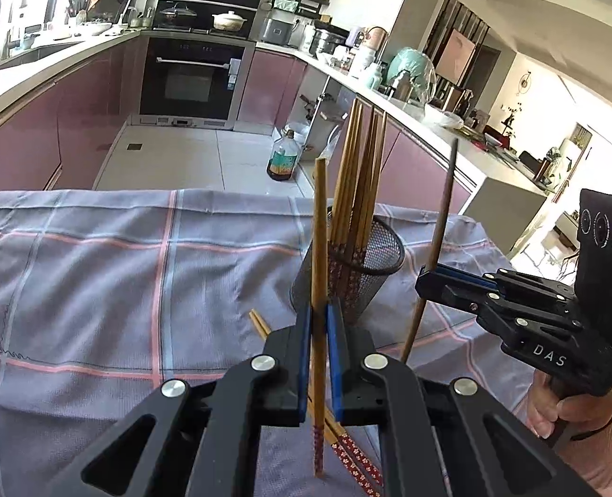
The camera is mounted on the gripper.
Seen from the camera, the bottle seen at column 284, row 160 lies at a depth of 182.7 centimeters.
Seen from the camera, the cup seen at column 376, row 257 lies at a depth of 29.7 centimeters.
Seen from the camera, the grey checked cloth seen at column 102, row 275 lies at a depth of 23.9 centimeters.
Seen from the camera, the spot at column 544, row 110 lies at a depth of 342.2 centimeters.
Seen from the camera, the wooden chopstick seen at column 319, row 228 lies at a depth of 13.0 centimeters.
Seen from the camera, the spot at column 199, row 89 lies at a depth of 193.5 centimeters.
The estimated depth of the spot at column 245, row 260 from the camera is 32.0 centimeters.
